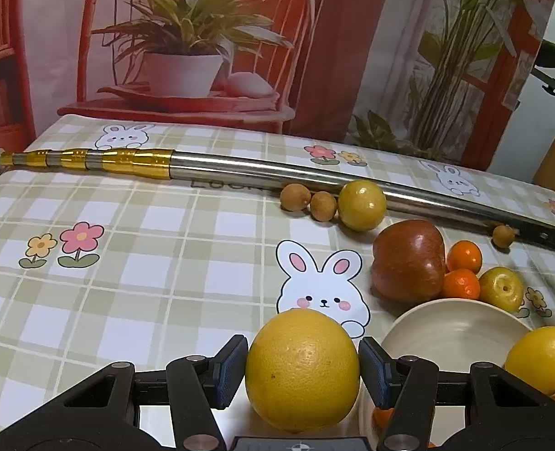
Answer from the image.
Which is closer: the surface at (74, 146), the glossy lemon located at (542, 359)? The glossy lemon located at (542, 359)
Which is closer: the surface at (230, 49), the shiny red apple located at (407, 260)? The shiny red apple located at (407, 260)
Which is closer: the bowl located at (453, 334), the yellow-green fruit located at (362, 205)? The bowl
